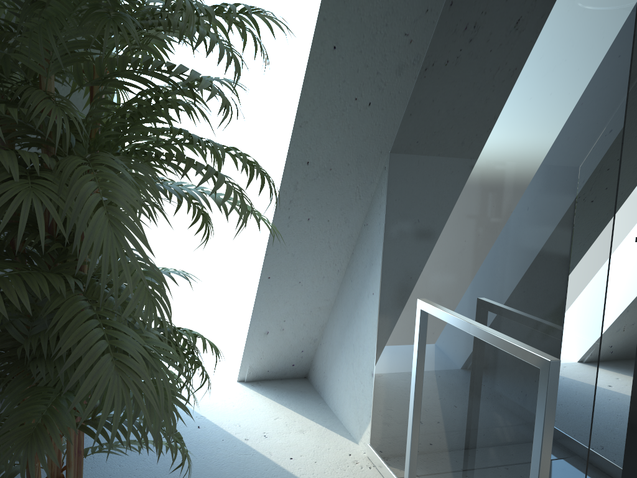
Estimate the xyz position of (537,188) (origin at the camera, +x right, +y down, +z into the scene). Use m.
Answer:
(0.58, -0.13, 1.46)

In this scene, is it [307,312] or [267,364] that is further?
[267,364]

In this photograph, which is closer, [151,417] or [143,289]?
[151,417]

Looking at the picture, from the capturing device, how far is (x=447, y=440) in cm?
186

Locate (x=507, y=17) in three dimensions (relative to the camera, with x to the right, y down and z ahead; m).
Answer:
(0.55, -0.64, 1.60)

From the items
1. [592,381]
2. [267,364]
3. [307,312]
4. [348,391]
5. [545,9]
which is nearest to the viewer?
[592,381]

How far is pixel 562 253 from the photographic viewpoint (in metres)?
1.36

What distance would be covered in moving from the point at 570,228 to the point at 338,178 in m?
1.20

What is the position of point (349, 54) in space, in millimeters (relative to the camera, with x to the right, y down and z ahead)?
(112, -671, 2007)

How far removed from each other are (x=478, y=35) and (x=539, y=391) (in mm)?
1098

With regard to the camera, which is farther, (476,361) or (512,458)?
(476,361)

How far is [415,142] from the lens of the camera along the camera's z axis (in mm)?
2127

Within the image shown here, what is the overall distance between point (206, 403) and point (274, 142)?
148 centimetres

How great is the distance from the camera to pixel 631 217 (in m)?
2.37

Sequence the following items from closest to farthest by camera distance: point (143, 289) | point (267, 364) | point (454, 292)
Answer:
point (143, 289), point (454, 292), point (267, 364)

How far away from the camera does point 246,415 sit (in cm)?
287

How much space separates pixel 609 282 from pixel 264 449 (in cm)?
173

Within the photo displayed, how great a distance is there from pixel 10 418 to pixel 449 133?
151 cm

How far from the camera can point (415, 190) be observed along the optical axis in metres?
2.12

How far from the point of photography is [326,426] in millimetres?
2786

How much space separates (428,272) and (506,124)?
0.63 m

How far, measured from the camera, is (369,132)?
226cm

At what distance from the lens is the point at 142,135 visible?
116 centimetres
